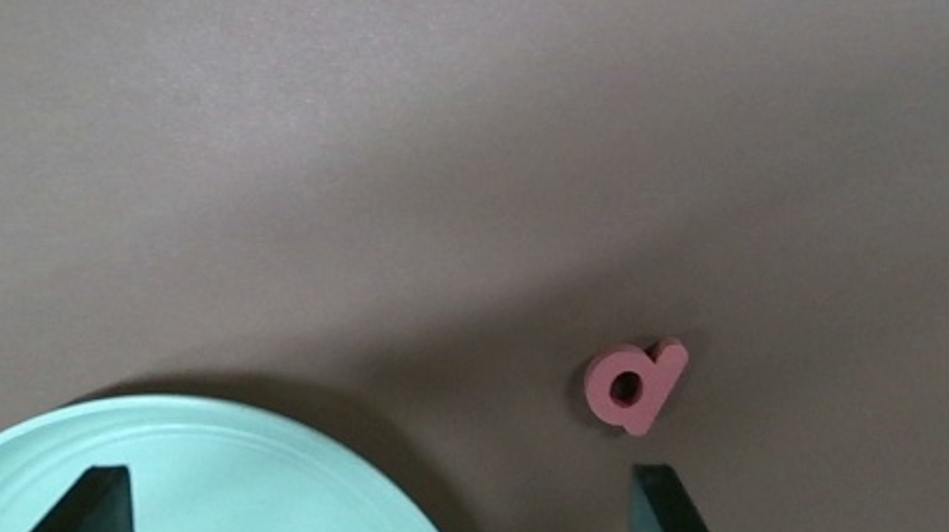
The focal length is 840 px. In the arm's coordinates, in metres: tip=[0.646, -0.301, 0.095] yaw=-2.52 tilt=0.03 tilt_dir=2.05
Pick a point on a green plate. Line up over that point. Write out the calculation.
Green plate: at (259, 509)
Spot straight below the gripper: (405, 325)
Offset right in the image ≈ -0.046 m
Offset up in the image ≈ -0.056 m
Image right, in the arm's axes = (cos(yaw), sin(yaw)) = (cos(-2.52), sin(-2.52)) = (-0.813, -0.582)
Image up, in the arm's axes = (-sin(yaw), cos(yaw)) = (0.582, -0.813)
Move = offset right · image right + offset up · image up = -0.046 · (-0.813, -0.582) + (-0.056) · (0.582, -0.813) = (0.005, 0.072) m
New position = tip + move = (0.646, -0.301) + (0.005, 0.072) = (0.651, -0.229) m
Length of the move = √(0.005² + 0.072²) = 0.072 m
Lined up before moving (within 0.02 m)? 0.072 ≥ 0.02, so no
